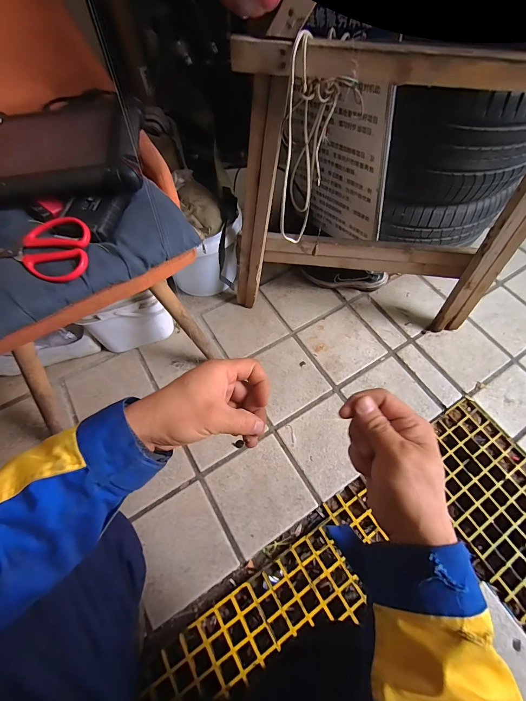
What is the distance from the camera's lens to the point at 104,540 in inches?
13.47

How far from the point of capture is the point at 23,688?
0.293 meters

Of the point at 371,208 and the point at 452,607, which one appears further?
the point at 371,208

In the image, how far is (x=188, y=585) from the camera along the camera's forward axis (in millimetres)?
634

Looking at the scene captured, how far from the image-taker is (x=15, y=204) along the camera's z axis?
49.6cm

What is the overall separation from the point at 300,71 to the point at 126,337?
679mm

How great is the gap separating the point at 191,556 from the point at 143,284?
1.897ft

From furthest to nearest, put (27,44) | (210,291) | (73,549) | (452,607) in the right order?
(210,291) → (27,44) → (73,549) → (452,607)

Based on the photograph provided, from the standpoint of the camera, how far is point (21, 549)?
0.819 feet

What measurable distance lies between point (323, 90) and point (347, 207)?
0.328 m

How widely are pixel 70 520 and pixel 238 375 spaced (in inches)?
7.74

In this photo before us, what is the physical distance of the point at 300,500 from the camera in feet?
2.349

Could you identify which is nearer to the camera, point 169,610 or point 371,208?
point 169,610

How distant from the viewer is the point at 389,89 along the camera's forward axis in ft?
1.917

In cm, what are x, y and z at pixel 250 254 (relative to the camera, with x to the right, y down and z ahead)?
(-3.4, -25.3, 80.3)

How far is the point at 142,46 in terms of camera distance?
2.533ft

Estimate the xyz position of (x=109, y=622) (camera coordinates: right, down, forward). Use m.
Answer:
(-0.167, 0.296, 0.330)

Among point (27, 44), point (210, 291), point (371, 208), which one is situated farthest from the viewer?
point (210, 291)

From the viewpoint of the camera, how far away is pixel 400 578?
26.0 centimetres

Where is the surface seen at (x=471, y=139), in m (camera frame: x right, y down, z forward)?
(0.470, -0.476, 0.685)

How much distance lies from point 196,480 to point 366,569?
51.9cm

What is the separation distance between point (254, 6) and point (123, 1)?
1.704 ft

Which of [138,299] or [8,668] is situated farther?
[138,299]
